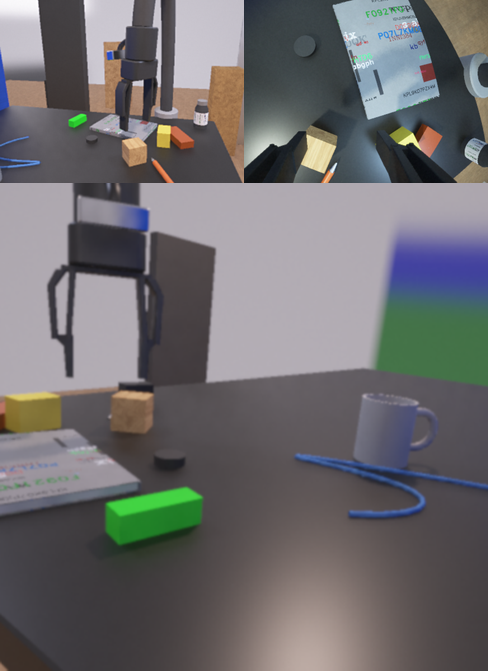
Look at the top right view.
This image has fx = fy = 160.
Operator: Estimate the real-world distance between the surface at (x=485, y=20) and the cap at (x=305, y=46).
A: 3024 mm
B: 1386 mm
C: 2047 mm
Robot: C: 2047 mm
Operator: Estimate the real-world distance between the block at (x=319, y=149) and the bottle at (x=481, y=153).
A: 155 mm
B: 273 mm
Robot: B: 273 mm
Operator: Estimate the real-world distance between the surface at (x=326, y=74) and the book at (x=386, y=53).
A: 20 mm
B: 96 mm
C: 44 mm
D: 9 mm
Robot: B: 96 mm
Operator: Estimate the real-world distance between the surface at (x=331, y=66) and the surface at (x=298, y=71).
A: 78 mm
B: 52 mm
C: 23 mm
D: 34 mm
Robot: B: 52 mm
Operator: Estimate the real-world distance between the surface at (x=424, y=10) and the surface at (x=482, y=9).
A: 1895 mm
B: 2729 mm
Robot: A: 1895 mm
